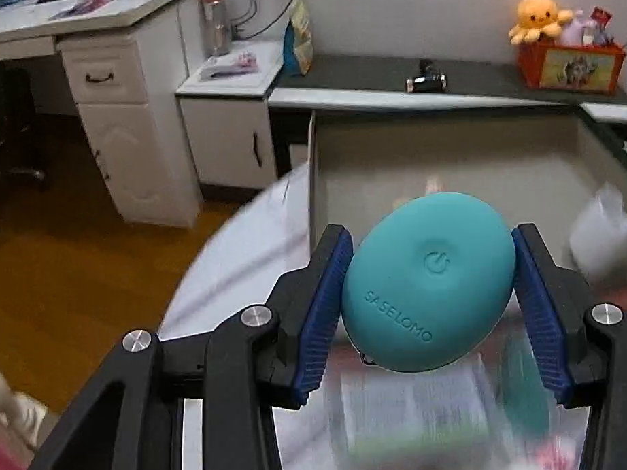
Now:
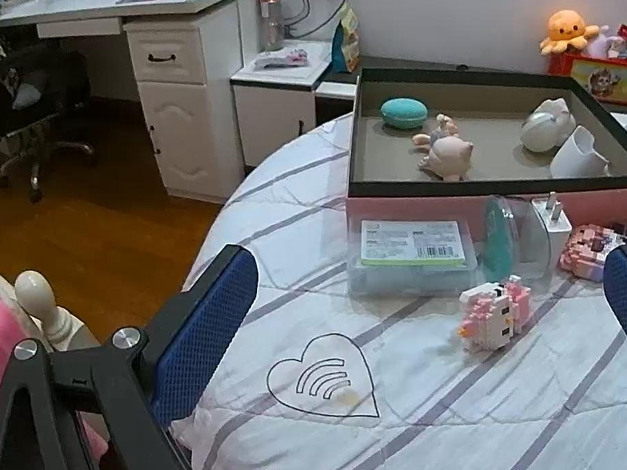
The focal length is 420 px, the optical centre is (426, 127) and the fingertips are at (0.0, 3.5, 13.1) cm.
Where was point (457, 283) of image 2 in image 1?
[477, 450]
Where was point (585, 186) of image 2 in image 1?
out of view
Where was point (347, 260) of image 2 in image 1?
[327, 424]
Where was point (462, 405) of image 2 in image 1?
out of view
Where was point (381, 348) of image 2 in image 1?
out of view
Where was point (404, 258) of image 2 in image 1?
[408, 434]
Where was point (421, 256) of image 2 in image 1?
[430, 428]
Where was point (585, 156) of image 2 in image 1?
[621, 233]
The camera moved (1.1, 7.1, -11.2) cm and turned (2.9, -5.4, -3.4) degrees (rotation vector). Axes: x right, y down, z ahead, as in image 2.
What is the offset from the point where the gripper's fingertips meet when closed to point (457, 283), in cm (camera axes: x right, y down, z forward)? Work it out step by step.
In image 1: (477, 450)
Lens distortion: too large to triangulate
Estimated depth ≈ 27.2 cm
Right of the camera ≈ 2.1 cm
Down from the camera ≈ 10.6 cm
Offset = (right, down, depth) − fingertips = (2.1, 10.6, 27.2) − (0.0, 3.5, 13.1) = (2.1, 7.1, 14.1) cm
Between the fingers? no
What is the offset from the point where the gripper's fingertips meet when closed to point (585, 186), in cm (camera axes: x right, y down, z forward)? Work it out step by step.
In image 1: out of view, so can't triangulate
Estimated depth ≈ 32.1 cm
Right of the camera ≈ 12.9 cm
Down from the camera ≈ 4.7 cm
Offset = (right, down, depth) − fingertips = (12.9, 4.7, 32.1) − (0.0, 3.5, 13.1) = (12.9, 1.2, 19.0) cm
Between the fingers? no
